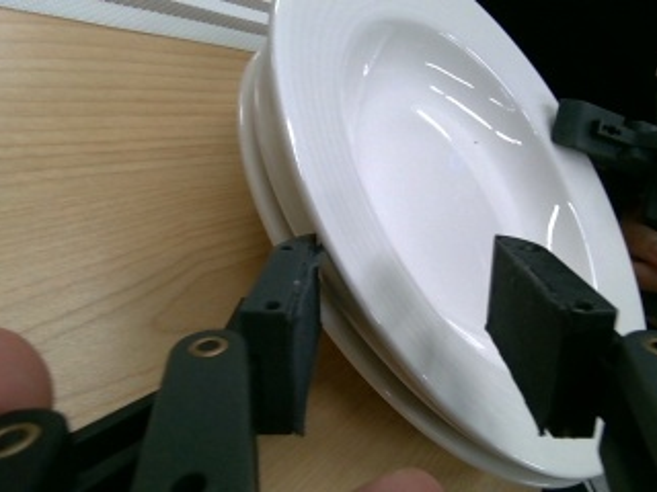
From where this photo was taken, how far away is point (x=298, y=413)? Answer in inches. Roughly 3.1 in
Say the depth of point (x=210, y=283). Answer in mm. Roughly 144 mm
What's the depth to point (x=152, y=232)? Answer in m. Roughly 0.142 m
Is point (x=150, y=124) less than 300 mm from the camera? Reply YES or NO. YES
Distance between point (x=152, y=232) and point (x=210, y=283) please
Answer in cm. Roughly 2.3 cm
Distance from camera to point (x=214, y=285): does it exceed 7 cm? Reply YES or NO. YES
